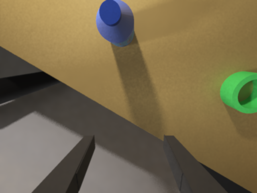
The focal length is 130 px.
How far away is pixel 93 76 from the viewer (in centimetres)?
37.3

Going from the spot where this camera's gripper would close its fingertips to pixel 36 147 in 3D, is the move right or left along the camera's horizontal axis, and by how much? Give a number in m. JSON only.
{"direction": "left", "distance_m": 0.355}

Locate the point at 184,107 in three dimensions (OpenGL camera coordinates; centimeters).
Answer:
(17.0, -3.3, -39.0)

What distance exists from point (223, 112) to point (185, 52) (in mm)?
217

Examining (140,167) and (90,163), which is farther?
(140,167)

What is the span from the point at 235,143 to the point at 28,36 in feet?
2.27

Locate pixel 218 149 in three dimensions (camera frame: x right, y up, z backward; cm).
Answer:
(29.6, -17.6, -42.9)

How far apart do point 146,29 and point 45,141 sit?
1.871 feet

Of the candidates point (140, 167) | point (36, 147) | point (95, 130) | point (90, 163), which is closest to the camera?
point (36, 147)

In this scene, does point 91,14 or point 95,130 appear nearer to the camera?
point 91,14

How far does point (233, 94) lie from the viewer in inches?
12.79

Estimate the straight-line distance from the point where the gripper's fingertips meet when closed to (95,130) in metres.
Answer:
0.71

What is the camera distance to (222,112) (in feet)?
1.28

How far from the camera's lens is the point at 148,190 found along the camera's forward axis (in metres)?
0.62

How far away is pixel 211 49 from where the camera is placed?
1.117 feet

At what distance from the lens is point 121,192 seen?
0.54 metres

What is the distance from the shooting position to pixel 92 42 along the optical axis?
0.35 meters

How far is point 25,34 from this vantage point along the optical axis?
348 millimetres

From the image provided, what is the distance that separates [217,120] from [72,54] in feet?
1.54

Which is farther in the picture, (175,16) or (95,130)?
(95,130)

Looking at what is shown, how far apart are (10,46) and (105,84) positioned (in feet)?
0.92

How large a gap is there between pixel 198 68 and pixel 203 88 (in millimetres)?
60

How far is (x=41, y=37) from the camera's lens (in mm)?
348

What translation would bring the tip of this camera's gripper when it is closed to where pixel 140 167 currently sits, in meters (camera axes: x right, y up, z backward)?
(0.066, -0.355, -0.608)

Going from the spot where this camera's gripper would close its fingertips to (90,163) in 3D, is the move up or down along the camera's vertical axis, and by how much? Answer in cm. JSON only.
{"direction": "down", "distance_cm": 25.4}

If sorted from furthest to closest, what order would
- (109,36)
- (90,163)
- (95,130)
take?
1. (95,130)
2. (90,163)
3. (109,36)

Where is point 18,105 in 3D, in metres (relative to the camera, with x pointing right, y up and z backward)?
(-0.525, -0.043, -0.621)
